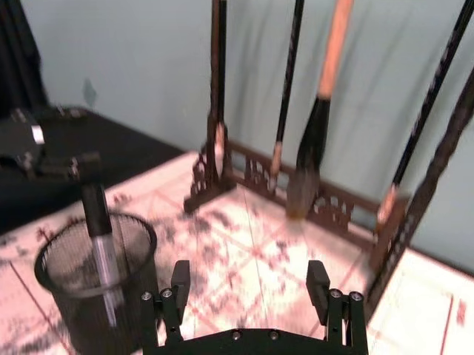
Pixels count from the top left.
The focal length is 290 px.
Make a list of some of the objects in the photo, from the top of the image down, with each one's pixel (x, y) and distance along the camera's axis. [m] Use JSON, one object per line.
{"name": "calligraphy brush", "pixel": [220, 134], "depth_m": 0.361}
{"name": "calligraphy brush", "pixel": [274, 170], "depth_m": 0.329}
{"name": "calligraphy brush", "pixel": [399, 170], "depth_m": 0.242}
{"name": "calligraphy brush", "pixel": [302, 188], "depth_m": 0.293}
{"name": "dark wooden brush rack", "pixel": [334, 205], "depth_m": 0.312}
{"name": "black mesh pen holder", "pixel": [66, 266], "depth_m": 0.243}

